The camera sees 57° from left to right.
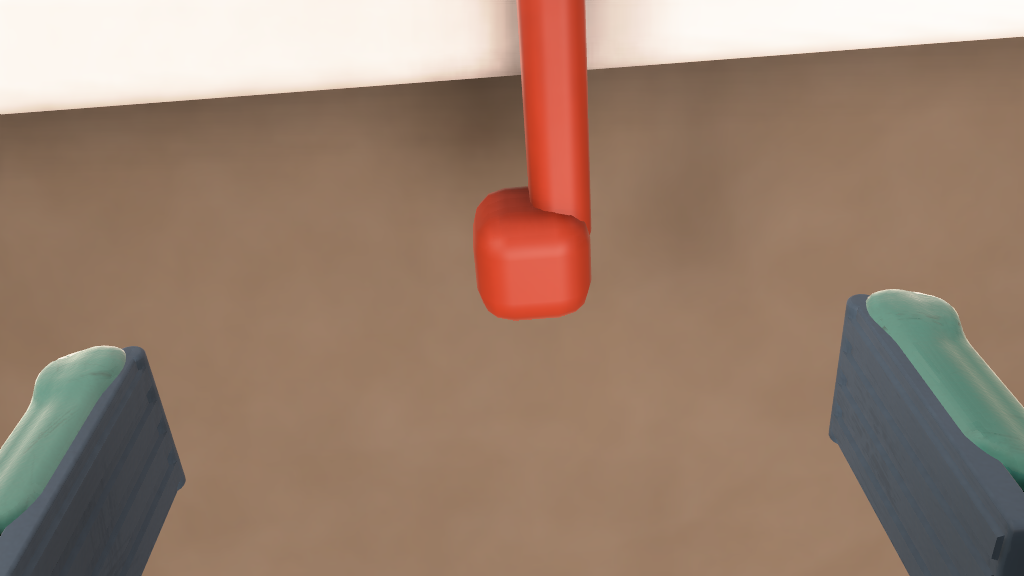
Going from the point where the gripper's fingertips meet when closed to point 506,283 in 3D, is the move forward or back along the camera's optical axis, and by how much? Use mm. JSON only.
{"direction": "forward", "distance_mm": 171}

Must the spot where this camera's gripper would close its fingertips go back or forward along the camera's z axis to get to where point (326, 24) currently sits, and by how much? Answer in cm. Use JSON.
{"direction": "forward", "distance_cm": 17.0}

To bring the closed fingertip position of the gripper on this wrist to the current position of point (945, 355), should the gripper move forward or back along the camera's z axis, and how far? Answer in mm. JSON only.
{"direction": "back", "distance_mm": 22}

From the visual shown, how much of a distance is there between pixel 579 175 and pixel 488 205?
0.034m

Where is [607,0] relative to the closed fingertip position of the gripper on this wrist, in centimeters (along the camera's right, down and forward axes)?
(3.3, -10.8, 17.0)

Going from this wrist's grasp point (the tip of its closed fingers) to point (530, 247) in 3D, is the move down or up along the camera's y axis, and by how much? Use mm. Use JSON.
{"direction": "up", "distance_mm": 27}

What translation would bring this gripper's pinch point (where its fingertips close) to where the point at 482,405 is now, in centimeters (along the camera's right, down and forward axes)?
(-1.3, 4.4, 32.8)

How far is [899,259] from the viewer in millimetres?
429

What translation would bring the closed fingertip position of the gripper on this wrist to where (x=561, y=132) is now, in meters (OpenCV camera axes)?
(0.017, -0.062, 0.155)

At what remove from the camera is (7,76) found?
0.311 m

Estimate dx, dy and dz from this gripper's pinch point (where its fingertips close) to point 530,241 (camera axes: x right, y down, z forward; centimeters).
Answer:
(0.7, -2.9, 16.5)

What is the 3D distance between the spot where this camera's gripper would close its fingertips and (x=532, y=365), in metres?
0.317

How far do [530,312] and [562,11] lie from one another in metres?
0.098

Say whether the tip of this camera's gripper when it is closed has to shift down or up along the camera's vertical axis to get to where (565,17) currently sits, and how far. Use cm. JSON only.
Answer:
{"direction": "up", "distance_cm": 9.3}

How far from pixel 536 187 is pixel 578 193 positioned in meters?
0.014

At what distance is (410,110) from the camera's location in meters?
0.385

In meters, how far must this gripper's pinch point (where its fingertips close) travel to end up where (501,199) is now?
0.185

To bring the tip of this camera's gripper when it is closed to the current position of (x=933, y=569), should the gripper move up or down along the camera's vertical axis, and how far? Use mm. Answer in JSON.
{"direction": "down", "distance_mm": 18}

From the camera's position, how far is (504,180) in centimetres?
40.2

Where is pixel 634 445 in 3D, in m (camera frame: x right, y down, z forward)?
(0.062, 0.080, 0.480)
